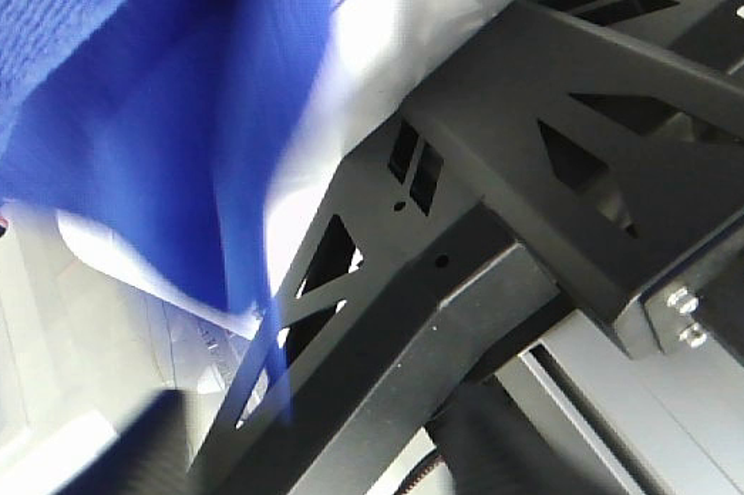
fingertip plane to the black metal under-frame located at column 549, row 229: 14.1 cm
side shift to align with the black metal under-frame located at column 549, row 229: Right 8.7 cm
